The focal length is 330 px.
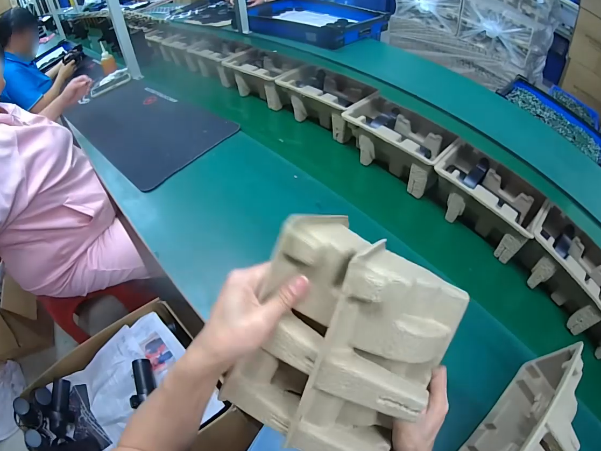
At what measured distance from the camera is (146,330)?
83.1 cm

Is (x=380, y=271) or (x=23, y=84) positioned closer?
(x=380, y=271)

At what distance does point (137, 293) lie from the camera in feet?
3.477

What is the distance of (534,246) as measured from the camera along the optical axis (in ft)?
1.584

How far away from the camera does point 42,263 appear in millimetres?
644

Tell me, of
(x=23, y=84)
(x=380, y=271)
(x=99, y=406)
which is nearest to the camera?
(x=380, y=271)

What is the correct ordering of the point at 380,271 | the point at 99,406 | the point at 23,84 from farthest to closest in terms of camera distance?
1. the point at 23,84
2. the point at 99,406
3. the point at 380,271

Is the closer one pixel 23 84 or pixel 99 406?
pixel 99 406

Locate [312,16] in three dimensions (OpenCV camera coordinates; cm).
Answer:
(7.8, -101.0, 136.3)

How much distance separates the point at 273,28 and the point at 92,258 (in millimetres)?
1191

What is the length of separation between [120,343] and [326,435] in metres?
0.769

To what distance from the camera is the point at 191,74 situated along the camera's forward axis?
1104 mm

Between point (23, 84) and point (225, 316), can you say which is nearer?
point (225, 316)

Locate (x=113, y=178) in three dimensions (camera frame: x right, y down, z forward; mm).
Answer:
(-464, -125, 726)

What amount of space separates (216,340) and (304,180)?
0.454 metres

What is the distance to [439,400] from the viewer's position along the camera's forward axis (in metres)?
0.291

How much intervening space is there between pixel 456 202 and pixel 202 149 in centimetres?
58.1

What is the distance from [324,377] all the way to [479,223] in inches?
18.90

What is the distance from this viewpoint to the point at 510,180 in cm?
57.5

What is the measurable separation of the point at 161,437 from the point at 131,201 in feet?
1.797

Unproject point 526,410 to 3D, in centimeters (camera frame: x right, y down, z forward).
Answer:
(33.8, 25.6, 33.8)

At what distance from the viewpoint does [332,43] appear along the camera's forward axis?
3.565 feet

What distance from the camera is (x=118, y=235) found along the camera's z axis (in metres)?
0.797
